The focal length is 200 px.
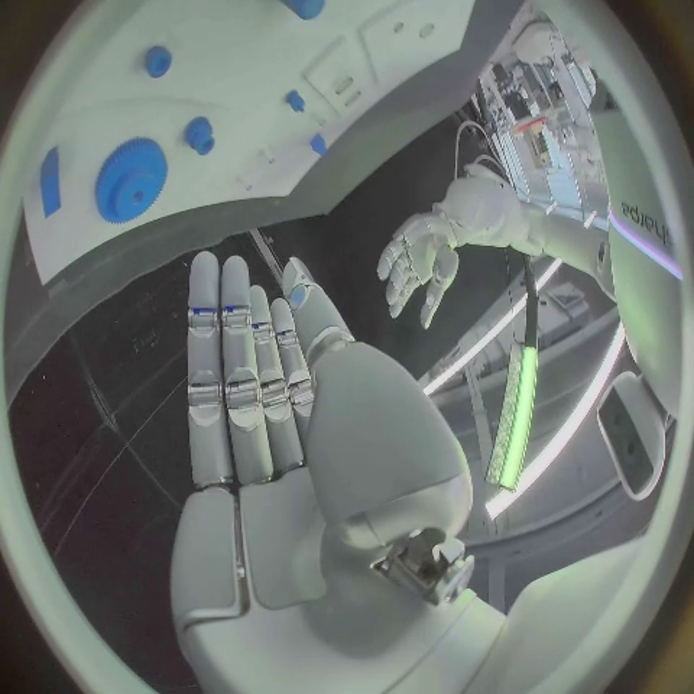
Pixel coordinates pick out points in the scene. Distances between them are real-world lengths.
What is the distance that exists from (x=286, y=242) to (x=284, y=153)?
826mm

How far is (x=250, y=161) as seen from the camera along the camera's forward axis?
0.625 ft

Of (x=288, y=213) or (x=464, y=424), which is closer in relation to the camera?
(x=288, y=213)

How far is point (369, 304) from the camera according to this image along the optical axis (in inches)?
46.87

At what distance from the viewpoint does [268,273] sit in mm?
827

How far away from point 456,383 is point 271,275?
10.764 feet

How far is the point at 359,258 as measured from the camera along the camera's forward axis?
3.559 ft

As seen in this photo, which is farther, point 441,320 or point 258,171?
point 441,320

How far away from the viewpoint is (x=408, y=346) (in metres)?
1.319

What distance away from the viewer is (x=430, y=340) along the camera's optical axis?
1.319 m

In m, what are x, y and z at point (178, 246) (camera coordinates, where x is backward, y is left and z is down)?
(-0.215, 0.238, -0.118)

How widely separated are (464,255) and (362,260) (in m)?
0.728

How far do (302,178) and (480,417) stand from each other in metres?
2.638

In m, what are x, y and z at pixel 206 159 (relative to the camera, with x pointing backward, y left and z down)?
(-0.134, 0.135, -0.151)

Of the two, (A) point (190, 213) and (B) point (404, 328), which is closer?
(A) point (190, 213)

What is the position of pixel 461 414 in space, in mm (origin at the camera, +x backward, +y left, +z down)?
(-2702, -1945, 869)

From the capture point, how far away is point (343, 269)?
110.2 centimetres

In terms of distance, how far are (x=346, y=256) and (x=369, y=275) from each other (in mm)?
165

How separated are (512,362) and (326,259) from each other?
3.191ft

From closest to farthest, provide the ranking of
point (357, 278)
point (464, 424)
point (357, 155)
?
point (357, 155) < point (357, 278) < point (464, 424)

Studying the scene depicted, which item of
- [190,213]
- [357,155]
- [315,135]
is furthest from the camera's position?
[357,155]

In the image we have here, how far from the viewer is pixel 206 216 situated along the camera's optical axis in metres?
0.218

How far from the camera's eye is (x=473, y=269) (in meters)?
1.159
